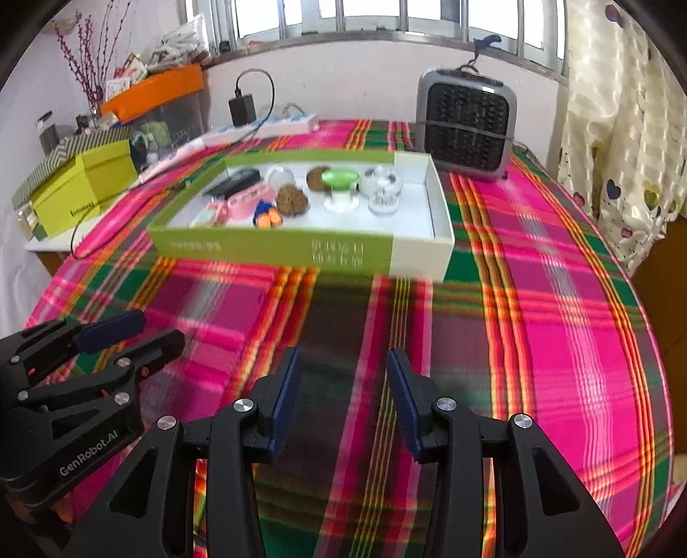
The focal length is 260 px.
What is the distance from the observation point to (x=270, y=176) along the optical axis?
0.799 feet

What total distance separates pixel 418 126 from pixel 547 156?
20.21 inches

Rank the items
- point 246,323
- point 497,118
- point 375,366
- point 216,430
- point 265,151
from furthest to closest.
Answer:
point 265,151, point 497,118, point 246,323, point 375,366, point 216,430

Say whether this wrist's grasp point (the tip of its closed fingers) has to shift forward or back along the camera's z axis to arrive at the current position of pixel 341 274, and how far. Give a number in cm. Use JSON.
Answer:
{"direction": "forward", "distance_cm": 4.8}

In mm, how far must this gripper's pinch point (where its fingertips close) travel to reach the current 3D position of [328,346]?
18

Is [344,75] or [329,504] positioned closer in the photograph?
[329,504]

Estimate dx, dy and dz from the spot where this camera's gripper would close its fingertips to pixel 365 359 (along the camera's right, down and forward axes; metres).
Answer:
(0.012, 0.002, 0.009)

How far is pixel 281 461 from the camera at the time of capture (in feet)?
0.34

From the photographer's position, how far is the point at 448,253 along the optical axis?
5.97 inches

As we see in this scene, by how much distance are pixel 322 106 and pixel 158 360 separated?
24.81 inches

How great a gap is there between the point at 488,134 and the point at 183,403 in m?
0.36

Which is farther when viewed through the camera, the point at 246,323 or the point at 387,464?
the point at 246,323

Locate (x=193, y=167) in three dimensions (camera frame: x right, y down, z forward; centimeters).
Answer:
(-25.7, -20.9, 37.0)

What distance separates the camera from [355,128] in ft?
1.43

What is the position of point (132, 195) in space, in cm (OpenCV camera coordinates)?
(-37.0, -16.2, 33.6)

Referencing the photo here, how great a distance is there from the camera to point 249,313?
16.2cm

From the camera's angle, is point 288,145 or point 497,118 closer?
point 497,118

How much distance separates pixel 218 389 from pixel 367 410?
81 millimetres

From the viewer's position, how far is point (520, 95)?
38.2 centimetres

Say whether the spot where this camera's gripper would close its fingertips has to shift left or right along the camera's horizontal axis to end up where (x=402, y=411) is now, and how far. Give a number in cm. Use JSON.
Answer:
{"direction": "right", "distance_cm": 2.1}

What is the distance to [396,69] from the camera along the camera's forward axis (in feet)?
1.40

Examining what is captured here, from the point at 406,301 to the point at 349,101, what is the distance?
0.56 m

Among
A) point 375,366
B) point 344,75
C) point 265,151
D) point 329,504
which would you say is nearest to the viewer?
point 329,504

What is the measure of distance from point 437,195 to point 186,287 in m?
0.21

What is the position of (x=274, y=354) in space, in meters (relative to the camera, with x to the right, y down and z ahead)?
(-0.038, 0.037, 0.142)

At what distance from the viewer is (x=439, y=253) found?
0.501 feet

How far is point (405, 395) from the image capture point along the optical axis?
3.30 inches
